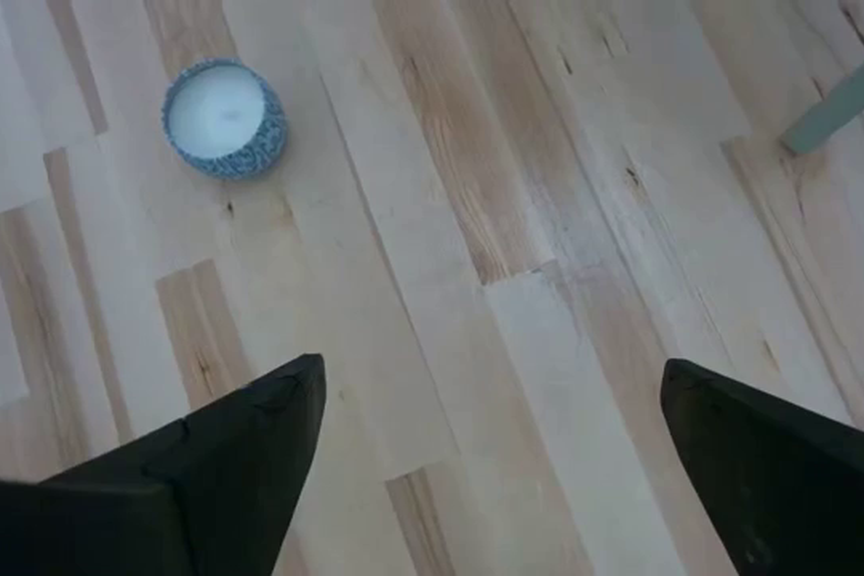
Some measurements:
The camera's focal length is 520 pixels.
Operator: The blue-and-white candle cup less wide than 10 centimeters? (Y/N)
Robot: Y
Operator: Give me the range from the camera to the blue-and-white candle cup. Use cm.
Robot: 28.0 centimeters
